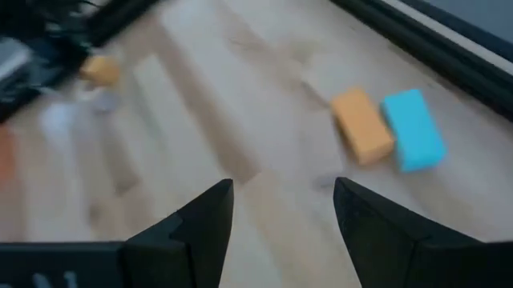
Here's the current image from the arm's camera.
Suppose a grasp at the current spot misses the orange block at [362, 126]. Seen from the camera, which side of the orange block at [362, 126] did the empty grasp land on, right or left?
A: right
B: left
B: left
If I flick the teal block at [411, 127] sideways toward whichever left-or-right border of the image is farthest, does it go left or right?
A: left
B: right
A: left
